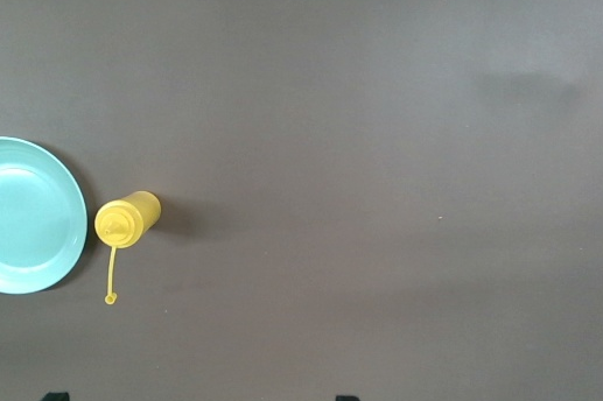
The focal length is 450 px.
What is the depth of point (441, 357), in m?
0.622
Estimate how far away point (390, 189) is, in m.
0.576
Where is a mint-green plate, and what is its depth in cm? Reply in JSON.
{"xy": [8, 218], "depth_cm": 58.4}
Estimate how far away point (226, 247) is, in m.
0.592
